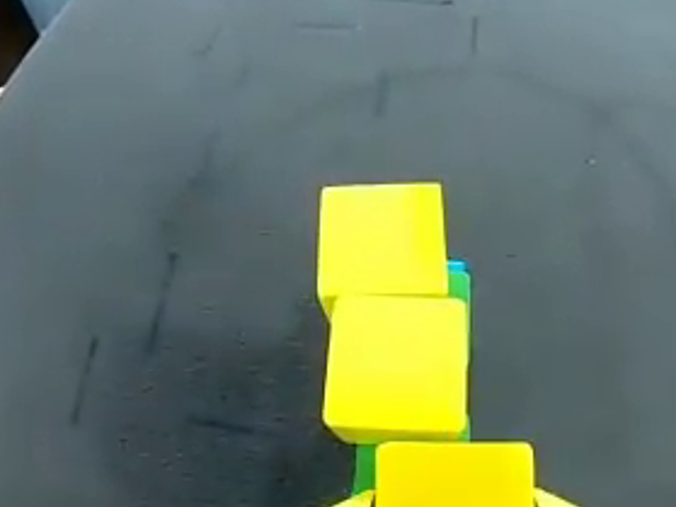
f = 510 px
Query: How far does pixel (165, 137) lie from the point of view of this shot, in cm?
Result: 26.8 cm
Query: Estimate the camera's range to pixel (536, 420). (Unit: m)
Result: 0.178 m
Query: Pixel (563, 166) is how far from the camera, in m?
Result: 0.232 m
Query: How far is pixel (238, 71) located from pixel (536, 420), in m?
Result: 0.244 m
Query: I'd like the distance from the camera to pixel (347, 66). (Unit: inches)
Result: 10.9 in
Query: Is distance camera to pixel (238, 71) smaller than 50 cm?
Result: Yes
